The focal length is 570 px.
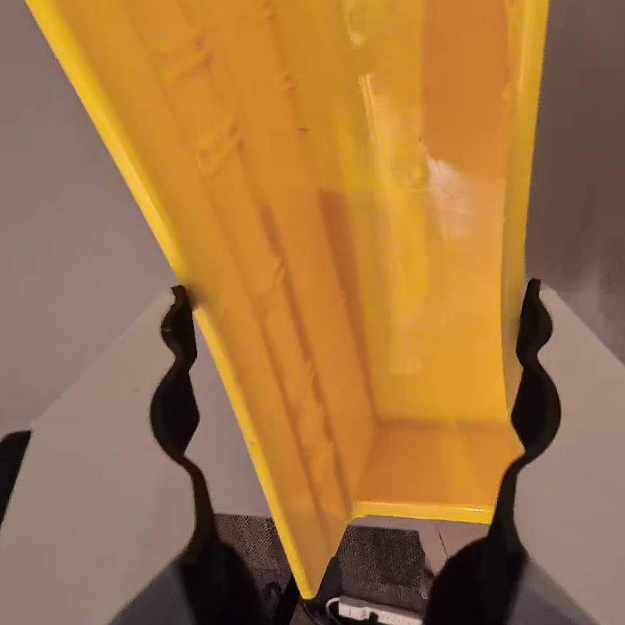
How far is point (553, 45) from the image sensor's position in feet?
0.963

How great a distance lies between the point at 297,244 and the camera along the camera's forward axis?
228 millimetres

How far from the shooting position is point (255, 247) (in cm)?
19.6

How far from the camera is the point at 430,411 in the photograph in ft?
0.949

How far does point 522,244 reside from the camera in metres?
0.136
